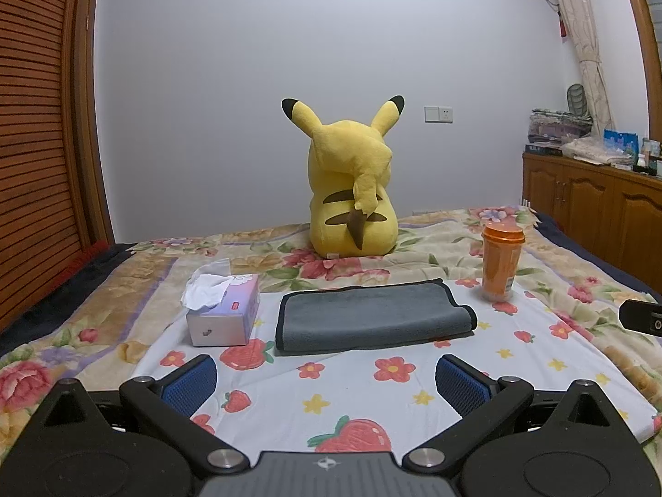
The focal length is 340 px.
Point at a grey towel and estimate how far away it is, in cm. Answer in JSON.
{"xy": [347, 318], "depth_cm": 52.6}
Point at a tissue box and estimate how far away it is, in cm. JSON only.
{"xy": [224, 324], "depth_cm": 48.0}
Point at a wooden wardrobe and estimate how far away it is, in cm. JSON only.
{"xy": [44, 192], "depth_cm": 61.3}
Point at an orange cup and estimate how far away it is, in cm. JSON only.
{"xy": [502, 241], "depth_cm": 52.6}
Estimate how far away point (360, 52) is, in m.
1.533
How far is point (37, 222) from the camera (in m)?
0.591
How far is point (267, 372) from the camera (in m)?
0.432
